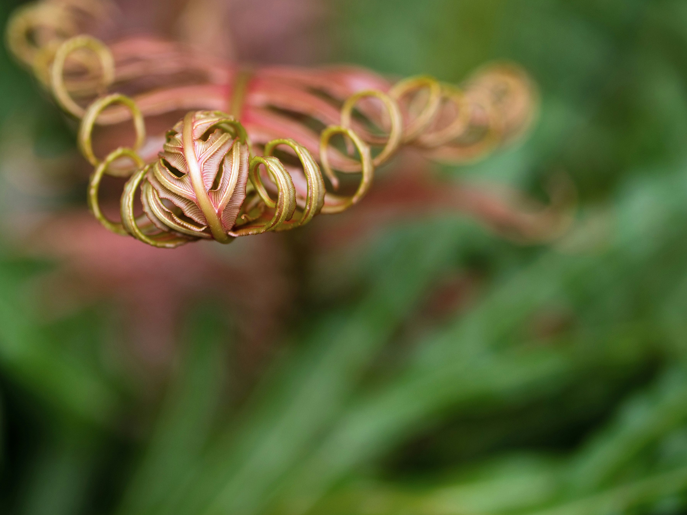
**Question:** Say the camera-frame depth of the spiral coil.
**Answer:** about 0.190 m

